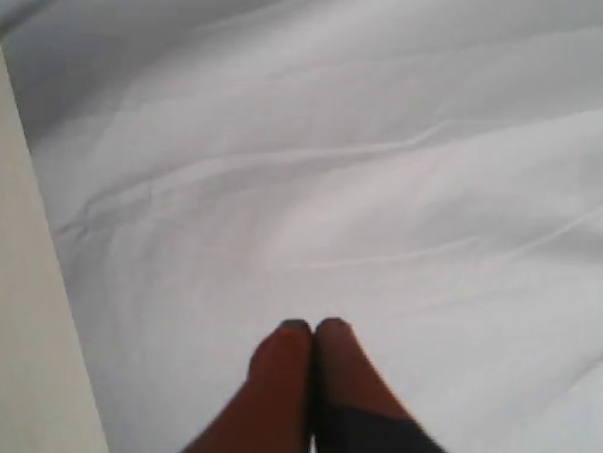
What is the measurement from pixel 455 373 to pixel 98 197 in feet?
1.839

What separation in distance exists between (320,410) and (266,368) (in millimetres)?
13

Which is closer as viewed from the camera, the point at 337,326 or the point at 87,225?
the point at 337,326

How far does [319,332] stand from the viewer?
4.37 inches

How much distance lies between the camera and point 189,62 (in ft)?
2.438

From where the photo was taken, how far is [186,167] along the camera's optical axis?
784 millimetres

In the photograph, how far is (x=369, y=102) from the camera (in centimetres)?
76.4

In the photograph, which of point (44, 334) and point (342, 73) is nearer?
point (44, 334)

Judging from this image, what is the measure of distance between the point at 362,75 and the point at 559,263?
0.380m

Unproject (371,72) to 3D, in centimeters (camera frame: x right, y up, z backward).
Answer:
(9.1, 20.0, -75.5)

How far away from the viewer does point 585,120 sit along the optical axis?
77.6 cm

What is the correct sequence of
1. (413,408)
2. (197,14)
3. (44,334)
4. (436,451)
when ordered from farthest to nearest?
(413,408), (197,14), (44,334), (436,451)

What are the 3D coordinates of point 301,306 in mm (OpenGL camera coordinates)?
(0, -114, -842)

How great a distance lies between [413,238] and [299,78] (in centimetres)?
26.8

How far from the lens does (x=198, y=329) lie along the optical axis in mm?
851

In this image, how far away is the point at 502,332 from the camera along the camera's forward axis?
2.787 feet

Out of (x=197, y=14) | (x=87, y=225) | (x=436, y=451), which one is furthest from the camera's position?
(x=87, y=225)

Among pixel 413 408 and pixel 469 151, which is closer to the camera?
pixel 469 151

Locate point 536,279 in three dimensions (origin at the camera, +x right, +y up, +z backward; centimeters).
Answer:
(33.0, -7.3, -82.9)

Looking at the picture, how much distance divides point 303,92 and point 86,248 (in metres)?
0.363

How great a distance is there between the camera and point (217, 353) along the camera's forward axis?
0.862m

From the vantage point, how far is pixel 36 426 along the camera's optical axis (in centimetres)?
56.0

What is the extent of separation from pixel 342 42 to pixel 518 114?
25.2 centimetres
